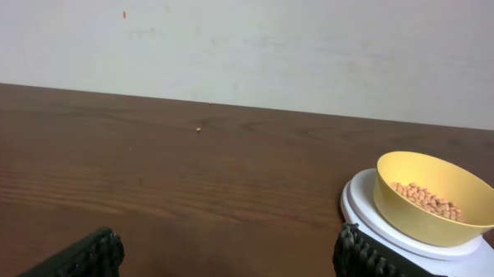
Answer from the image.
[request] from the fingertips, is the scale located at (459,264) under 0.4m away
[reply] yes
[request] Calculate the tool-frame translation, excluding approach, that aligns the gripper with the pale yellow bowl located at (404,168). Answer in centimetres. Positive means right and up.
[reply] 21.8, -9.6
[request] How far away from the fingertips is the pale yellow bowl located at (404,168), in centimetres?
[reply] 32.5
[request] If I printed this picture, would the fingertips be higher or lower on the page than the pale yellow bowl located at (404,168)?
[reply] lower
